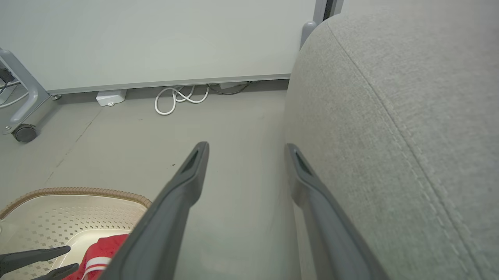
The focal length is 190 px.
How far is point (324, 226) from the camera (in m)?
0.062
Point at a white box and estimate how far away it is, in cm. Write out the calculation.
Pixel: (111, 97)
Endpoints: (96, 99), (124, 97)
Span in pixels = sqrt((124 - 96)^2 + (99 - 97)^2) = 28 px
True span: about 9.8 cm
Depth = focal length * true span / span in pixels = 190 * 9.8 / 28 = 66.5 cm
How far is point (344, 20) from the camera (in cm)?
25.2
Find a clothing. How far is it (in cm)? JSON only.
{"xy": [101, 256], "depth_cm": 27.5}
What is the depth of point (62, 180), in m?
0.499
